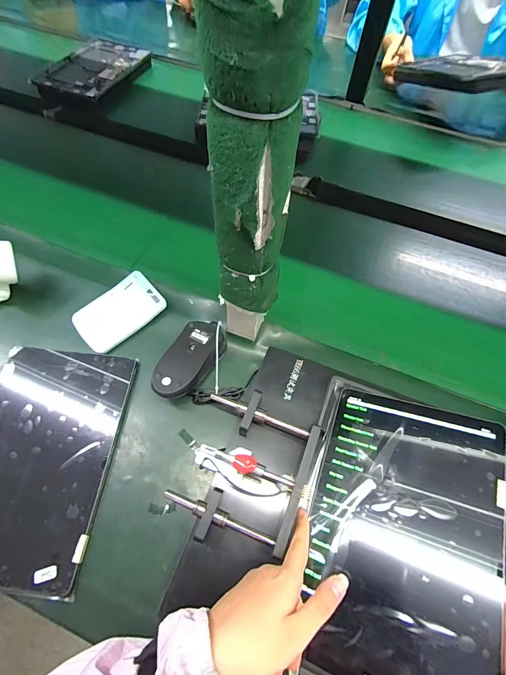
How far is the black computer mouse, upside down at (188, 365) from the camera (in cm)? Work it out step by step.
Edge pixels: (217, 322), (160, 396)
Real size across the view ≈ 12.0 cm
Apparent size = √((217 - 160)² + (396 - 322)²) = 93 px
Focal length ≈ 330 px
Distance = focal length × real size / apparent size = 330 × 12.0 / 93 = 42.6 cm
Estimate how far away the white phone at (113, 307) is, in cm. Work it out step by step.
Edge pixels: (82, 339), (155, 288)
Real size across the view ≈ 12.5 cm
Apparent size = √((155 - 82)² + (339 - 288)²) = 89 px
Distance = focal length × real size / apparent size = 330 × 12.5 / 89 = 46.3 cm
